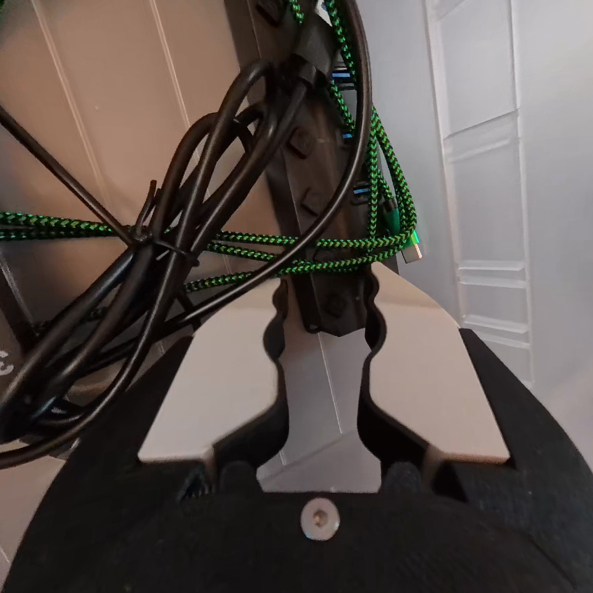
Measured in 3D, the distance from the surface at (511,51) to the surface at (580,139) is 3.4 cm.
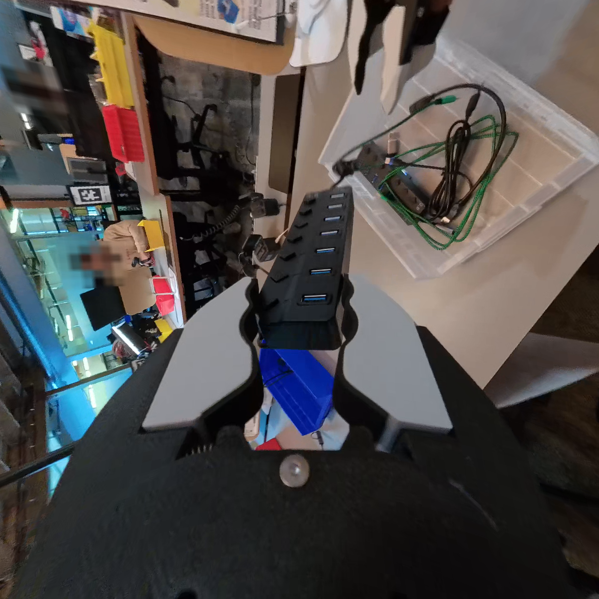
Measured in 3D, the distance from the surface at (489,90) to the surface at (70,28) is 223.7 cm.
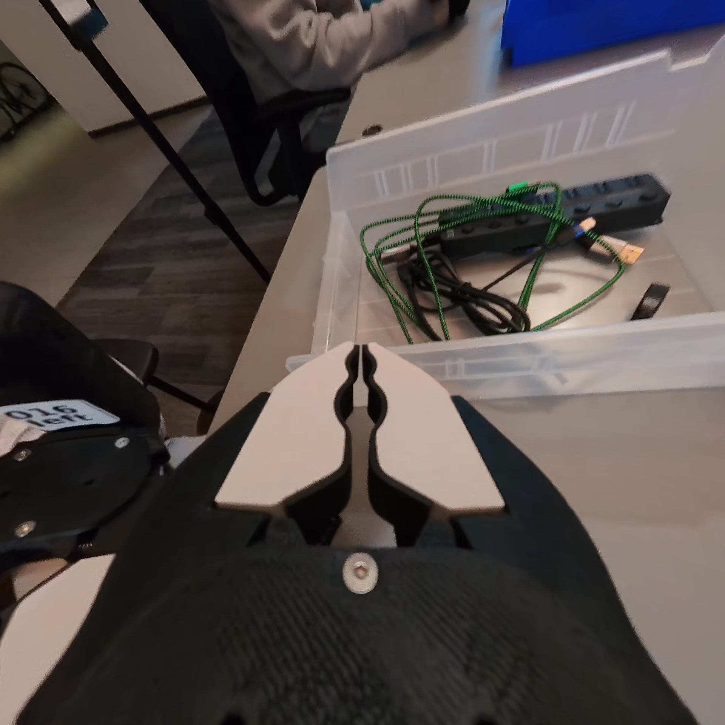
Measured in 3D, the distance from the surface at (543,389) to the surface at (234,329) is 142.4 cm.
